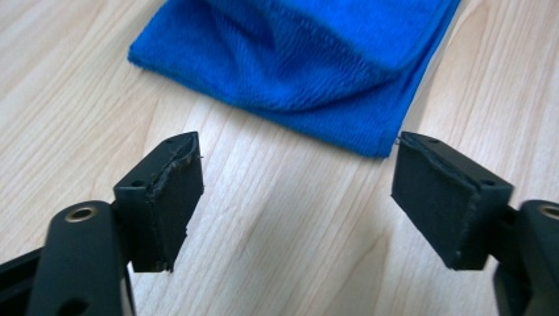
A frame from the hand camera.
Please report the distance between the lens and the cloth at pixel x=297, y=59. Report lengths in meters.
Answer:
Its depth is about 0.123 m.
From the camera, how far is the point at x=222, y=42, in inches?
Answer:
5.7 in from the camera.
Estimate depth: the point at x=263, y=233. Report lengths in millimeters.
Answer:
Somewhere near 122 mm.
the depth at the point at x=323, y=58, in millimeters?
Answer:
Roughly 119 mm from the viewpoint.
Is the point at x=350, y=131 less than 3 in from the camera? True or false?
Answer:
False
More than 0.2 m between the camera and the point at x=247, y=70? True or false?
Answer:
False
